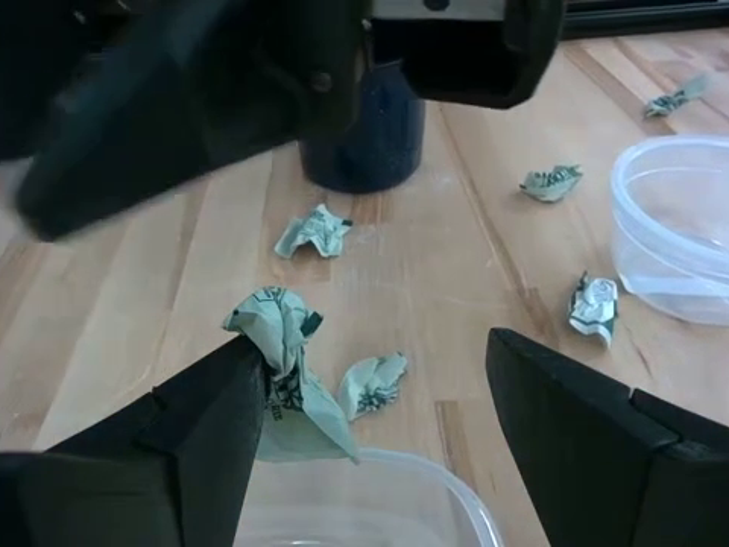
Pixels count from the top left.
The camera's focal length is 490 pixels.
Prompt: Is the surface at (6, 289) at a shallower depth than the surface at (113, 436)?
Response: no

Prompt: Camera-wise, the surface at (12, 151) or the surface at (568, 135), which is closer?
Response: the surface at (12, 151)

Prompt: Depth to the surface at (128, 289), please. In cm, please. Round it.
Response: 28cm

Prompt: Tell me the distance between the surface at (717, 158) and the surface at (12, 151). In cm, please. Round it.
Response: 32cm

